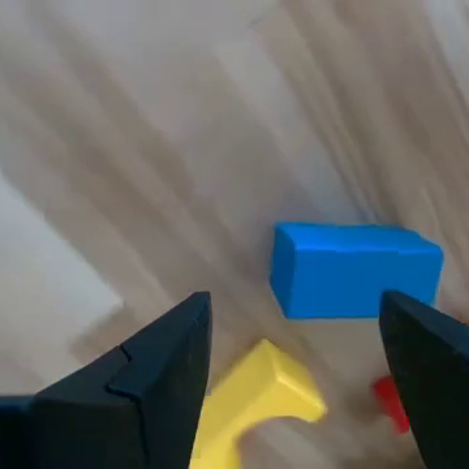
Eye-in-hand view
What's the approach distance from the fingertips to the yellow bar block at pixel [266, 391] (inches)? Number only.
1.8
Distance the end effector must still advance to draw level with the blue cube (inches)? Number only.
1.8
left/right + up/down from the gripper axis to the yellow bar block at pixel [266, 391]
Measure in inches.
0.3 to the left, then 2.6 down
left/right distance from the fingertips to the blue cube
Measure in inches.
0.7 to the right
